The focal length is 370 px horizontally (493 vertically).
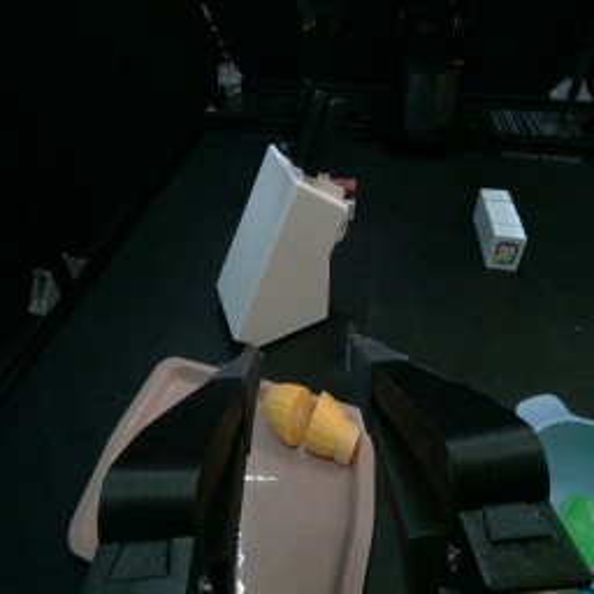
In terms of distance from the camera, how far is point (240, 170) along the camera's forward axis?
614 mm

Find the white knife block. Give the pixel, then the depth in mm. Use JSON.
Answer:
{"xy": [284, 237], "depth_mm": 328}

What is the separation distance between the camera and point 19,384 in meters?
0.362

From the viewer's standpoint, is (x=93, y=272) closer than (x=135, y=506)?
No

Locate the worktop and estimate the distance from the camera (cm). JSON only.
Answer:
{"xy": [465, 326], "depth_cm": 39.4}

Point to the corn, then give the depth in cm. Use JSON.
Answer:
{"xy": [326, 428], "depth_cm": 29.0}

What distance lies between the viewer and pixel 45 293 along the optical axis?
1.336 feet

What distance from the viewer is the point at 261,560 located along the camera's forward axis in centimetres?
26.1

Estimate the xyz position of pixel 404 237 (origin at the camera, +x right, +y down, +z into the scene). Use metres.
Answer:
(0.144, -0.063, 0.491)

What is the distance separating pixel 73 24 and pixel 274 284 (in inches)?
14.08

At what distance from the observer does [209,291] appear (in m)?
0.436

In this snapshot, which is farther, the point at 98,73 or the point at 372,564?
the point at 98,73

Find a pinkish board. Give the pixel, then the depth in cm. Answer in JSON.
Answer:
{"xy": [293, 511], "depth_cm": 28.1}

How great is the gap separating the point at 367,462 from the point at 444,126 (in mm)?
519

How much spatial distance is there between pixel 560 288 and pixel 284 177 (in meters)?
0.347

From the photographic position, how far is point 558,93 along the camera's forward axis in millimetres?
772

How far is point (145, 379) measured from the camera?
36.1 cm

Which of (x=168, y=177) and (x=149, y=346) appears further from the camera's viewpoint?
(x=168, y=177)

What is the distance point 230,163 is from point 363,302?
1.108 ft

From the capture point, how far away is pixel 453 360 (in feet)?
1.203

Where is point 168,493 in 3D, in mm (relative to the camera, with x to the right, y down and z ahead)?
(-25, 28, 70)
